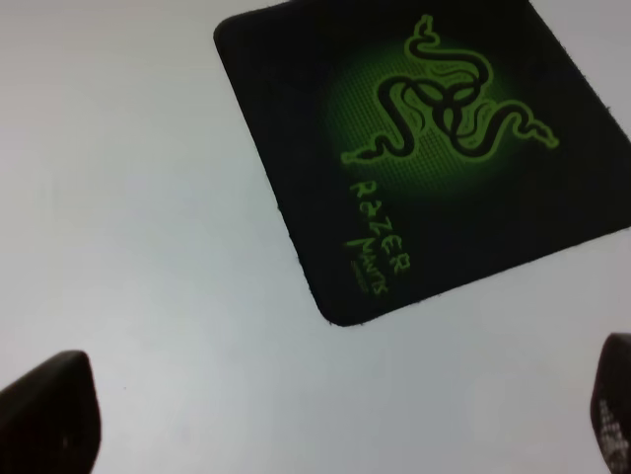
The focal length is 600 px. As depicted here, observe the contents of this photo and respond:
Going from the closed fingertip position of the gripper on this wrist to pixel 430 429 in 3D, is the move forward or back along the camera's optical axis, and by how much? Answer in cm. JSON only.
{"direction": "forward", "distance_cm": 23.5}

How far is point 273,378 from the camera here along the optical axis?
14.71 inches

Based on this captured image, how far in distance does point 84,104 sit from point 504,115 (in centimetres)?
31.9

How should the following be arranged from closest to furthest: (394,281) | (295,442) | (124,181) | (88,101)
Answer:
(295,442)
(394,281)
(124,181)
(88,101)

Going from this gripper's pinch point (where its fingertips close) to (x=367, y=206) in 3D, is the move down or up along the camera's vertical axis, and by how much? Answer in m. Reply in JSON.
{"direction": "up", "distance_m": 0.054}

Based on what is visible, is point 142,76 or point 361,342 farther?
point 142,76

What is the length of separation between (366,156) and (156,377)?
13.28 inches

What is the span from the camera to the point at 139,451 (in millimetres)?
106

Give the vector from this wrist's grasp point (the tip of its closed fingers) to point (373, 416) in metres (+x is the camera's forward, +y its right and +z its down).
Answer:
(0.239, 0.028, 0.076)

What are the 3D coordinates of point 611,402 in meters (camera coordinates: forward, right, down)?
(0.096, 0.046, 0.026)

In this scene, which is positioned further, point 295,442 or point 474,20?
point 474,20

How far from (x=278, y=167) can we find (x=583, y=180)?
0.703 feet

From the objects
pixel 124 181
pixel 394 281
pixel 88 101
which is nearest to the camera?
pixel 394 281

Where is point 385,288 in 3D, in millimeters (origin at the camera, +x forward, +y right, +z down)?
(392, 42, 31)

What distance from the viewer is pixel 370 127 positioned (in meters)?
0.445

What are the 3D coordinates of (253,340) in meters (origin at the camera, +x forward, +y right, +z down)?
(0.384, -0.043, 0.064)

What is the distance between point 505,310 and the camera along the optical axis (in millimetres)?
386

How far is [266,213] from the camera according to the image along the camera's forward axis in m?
0.420

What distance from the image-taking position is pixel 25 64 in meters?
0.484

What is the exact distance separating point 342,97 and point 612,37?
0.721 feet

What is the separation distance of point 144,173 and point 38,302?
11.4 cm

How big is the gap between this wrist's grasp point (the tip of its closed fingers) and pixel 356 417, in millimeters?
251

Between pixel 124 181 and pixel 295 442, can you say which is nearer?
pixel 295 442

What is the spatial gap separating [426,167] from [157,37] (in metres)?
0.246

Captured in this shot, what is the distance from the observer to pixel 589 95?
1.478 ft

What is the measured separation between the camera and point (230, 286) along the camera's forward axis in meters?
0.399

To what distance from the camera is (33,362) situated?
1.259 ft
